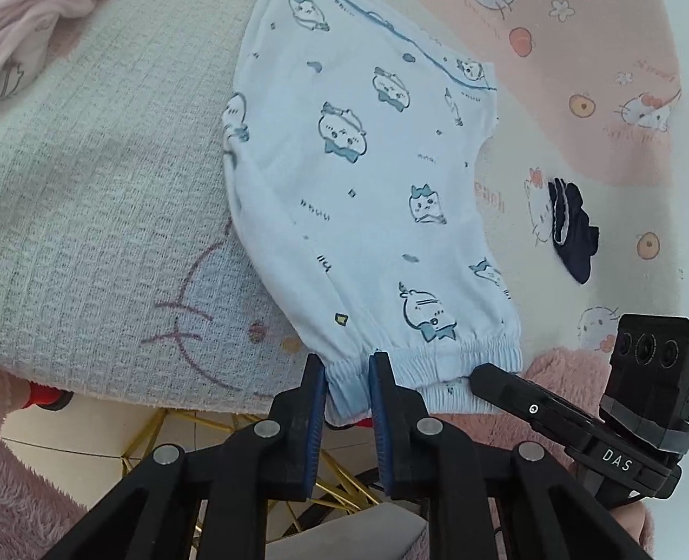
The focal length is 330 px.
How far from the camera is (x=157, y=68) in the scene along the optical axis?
0.129 m

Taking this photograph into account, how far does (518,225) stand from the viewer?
35.5 cm

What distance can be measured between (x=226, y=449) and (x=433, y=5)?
46.6 cm

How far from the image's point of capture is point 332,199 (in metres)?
0.171

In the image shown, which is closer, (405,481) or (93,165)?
(405,481)

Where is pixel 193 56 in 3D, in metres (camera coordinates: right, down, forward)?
(-0.084, -0.123, 0.141)

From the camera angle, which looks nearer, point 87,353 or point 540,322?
point 87,353

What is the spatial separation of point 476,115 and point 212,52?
258 millimetres

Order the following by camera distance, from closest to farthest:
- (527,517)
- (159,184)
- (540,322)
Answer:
(527,517) → (159,184) → (540,322)

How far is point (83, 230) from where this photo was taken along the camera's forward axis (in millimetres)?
109

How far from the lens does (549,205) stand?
1.432 feet

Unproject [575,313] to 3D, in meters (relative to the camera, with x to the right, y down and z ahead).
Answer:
(0.419, 0.062, 0.502)

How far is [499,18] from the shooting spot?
0.402 m

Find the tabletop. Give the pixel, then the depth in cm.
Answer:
(82,222), 10.9 cm

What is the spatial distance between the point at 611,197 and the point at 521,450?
0.773m

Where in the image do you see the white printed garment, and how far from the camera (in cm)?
(369, 173), 19.1 cm

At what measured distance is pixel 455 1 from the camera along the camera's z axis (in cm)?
34.0

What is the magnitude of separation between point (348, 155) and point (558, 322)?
1.424 ft

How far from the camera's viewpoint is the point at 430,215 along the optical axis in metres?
0.215
